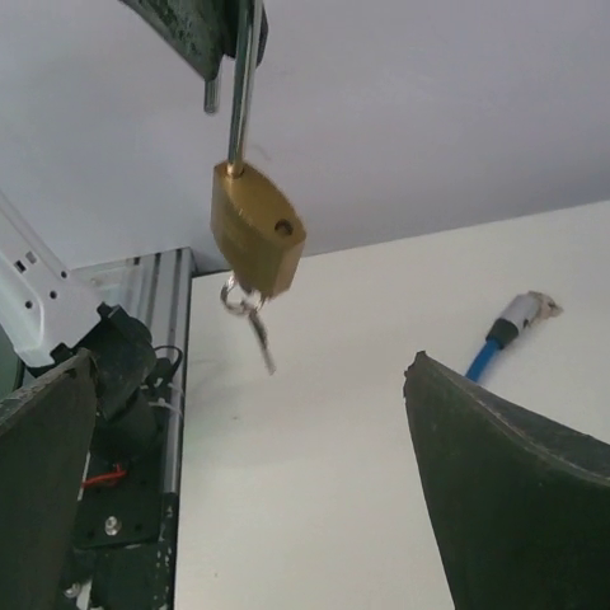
Distance from the jaw tips to the brass padlock at (259, 231) along the approach axis? Reply in plain English. -> Still 0.7 inches.
